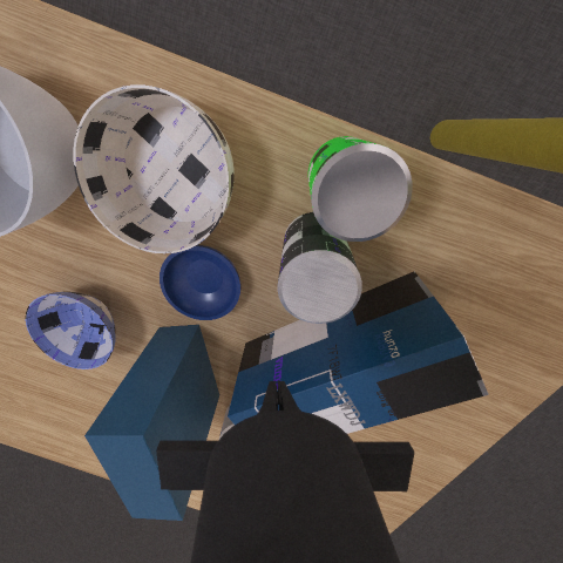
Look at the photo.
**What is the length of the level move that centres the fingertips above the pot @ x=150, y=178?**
5.9 inches

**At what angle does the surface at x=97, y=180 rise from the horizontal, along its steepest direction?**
84°

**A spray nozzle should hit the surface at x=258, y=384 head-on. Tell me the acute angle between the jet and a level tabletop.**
0°

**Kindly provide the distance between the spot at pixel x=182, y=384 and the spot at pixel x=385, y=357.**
8.7 inches

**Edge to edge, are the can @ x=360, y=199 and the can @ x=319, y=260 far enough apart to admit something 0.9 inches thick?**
no

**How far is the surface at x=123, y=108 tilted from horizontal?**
81°

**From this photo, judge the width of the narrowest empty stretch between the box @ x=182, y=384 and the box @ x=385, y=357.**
2.3 inches

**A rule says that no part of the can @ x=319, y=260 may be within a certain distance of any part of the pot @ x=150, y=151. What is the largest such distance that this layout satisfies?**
2.5 inches

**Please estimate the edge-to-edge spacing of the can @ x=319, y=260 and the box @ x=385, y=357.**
2.1 inches

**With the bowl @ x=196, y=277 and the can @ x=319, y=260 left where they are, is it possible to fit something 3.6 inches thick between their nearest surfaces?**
no

